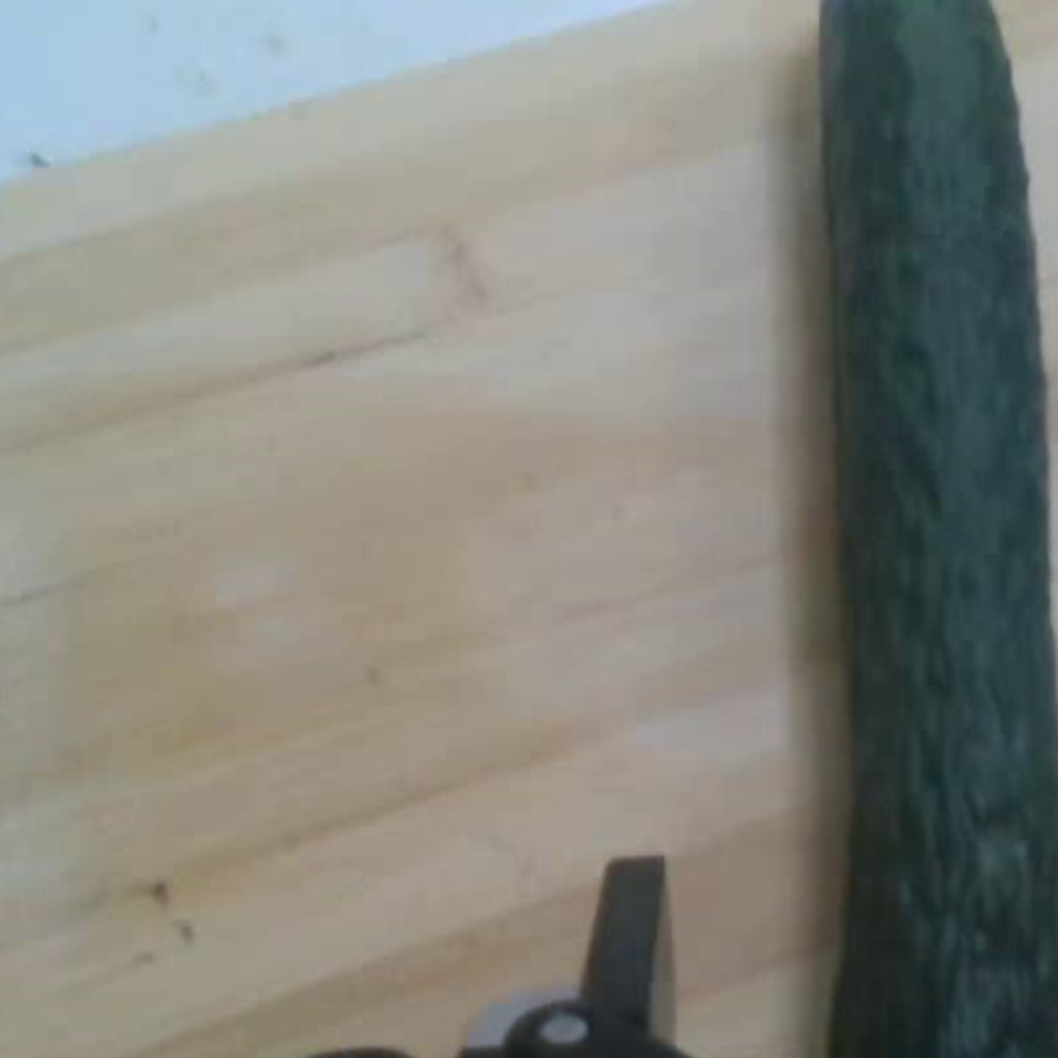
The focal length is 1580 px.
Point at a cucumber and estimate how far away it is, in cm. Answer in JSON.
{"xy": [956, 977], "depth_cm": 22.9}
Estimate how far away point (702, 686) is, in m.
0.283
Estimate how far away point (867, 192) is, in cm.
29.6
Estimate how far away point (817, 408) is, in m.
0.311
